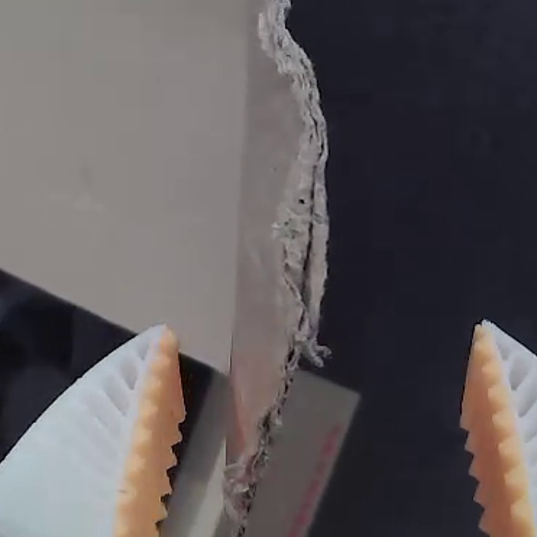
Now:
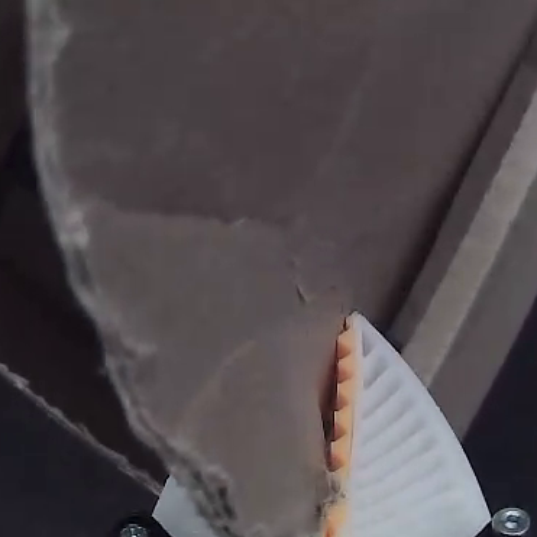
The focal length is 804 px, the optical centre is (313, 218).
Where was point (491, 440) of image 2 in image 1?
out of view
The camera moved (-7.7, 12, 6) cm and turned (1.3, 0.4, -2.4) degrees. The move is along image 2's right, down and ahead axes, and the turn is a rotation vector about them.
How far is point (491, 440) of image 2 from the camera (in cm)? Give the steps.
Match in image 1: out of view, so can't triangulate
Depth by eye ≈ 19.1 cm
